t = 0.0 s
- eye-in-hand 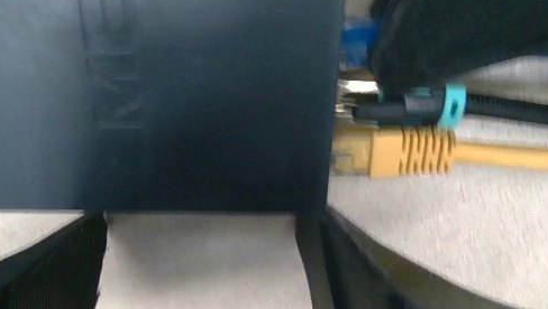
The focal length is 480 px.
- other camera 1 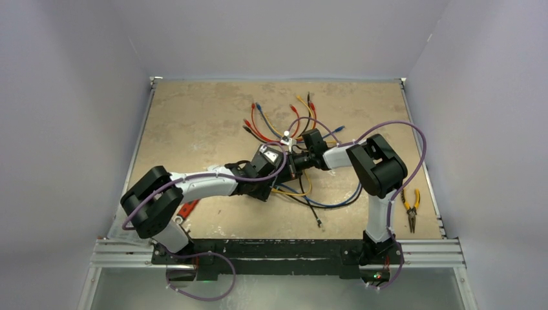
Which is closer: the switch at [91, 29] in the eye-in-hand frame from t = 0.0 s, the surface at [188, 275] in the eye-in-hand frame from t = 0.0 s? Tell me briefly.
The switch at [91, 29] in the eye-in-hand frame from t = 0.0 s is nearer the lens.
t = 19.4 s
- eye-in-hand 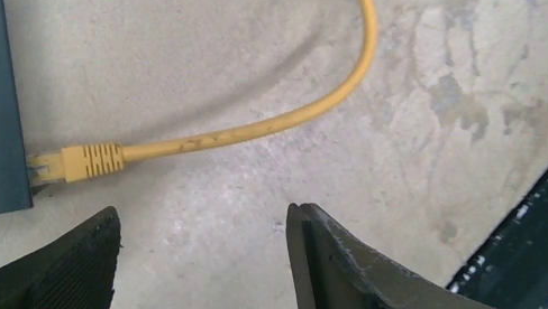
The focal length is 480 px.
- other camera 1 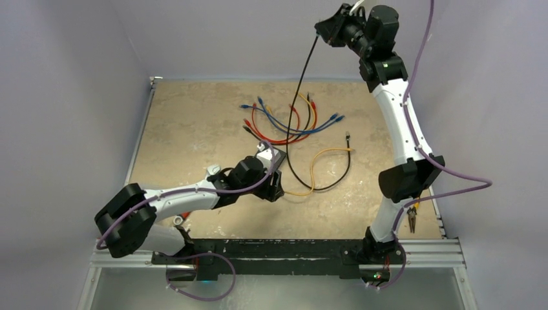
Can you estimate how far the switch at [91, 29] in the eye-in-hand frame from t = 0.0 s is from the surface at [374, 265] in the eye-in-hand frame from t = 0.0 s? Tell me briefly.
My estimate is 76 millimeters.
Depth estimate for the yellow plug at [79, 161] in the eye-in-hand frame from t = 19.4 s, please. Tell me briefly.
Roughly 170 millimeters from the viewpoint.
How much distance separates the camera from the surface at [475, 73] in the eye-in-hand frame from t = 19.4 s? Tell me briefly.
284 millimeters.
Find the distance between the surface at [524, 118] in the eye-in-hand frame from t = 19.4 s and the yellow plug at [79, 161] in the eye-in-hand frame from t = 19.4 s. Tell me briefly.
I get 262 millimeters.
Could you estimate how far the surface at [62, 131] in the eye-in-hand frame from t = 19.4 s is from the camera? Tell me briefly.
The surface at [62, 131] in the eye-in-hand frame from t = 19.4 s sits about 183 millimeters away.
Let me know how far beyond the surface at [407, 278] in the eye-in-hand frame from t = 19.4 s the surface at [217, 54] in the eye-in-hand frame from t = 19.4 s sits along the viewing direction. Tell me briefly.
Estimated 118 millimeters.
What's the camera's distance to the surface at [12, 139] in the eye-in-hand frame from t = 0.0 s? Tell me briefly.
The surface at [12, 139] in the eye-in-hand frame from t = 0.0 s sits about 109 millimeters away.
